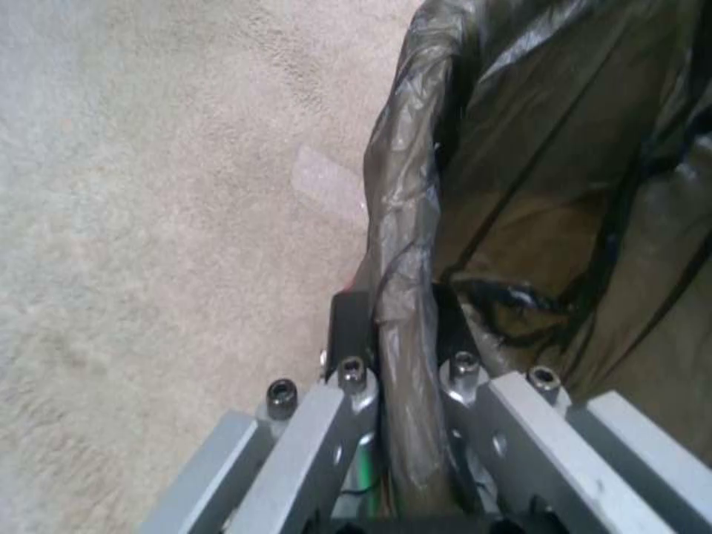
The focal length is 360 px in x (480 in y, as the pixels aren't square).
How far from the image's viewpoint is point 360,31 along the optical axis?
0.47m

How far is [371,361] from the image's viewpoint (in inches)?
4.24

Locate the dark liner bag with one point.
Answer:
(519, 185)

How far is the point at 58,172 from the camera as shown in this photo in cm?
30.9

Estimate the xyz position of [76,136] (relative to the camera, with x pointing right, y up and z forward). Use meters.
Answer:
(-0.246, 0.092, 0.323)

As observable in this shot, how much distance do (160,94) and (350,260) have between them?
0.740 ft

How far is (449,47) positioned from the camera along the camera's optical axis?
0.13m

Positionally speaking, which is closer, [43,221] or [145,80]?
[43,221]

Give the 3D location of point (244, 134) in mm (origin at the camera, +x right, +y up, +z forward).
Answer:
(-111, 106, 374)

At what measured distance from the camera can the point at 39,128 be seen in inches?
12.43

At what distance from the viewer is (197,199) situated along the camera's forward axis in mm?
337

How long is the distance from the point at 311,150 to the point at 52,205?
23.1cm

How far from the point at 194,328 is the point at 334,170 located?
0.605ft

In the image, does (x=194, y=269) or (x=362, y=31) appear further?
(x=362, y=31)

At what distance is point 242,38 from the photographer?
0.41m

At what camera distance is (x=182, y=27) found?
393 millimetres

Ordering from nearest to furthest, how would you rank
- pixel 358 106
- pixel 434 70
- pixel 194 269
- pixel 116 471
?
pixel 434 70, pixel 116 471, pixel 194 269, pixel 358 106

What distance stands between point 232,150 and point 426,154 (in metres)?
0.29
